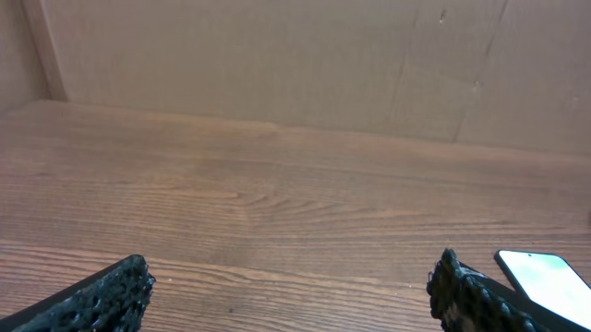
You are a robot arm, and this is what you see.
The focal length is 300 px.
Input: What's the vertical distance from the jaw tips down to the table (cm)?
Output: 16.6cm.
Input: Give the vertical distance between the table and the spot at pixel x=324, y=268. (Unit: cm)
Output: 0.0cm.
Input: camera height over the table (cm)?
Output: 24.3cm.
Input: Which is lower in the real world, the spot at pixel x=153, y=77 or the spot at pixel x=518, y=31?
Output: The spot at pixel x=153, y=77.
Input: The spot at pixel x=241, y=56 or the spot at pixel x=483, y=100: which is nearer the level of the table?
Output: The spot at pixel x=483, y=100.
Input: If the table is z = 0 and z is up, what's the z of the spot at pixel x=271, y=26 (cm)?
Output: 18.3cm.
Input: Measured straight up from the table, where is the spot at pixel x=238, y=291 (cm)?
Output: 0.0cm.
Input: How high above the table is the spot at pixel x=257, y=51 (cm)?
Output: 13.8cm.
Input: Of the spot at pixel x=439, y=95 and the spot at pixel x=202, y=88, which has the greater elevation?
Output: The spot at pixel x=439, y=95.
